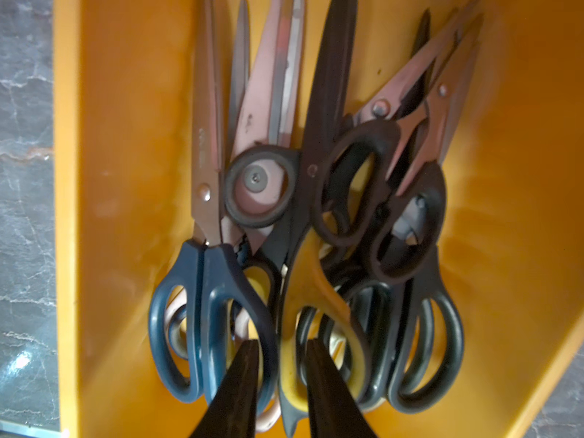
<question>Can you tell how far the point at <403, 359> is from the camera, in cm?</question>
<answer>11.0 centimetres</answer>
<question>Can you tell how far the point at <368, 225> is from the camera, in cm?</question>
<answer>10.0 centimetres</answer>
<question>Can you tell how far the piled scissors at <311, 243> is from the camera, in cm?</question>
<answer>9.5 centimetres</answer>
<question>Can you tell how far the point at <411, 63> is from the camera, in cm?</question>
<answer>10.7 centimetres</answer>
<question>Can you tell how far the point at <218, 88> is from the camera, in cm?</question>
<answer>9.6 centimetres</answer>
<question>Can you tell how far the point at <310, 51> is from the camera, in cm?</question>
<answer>10.7 centimetres</answer>
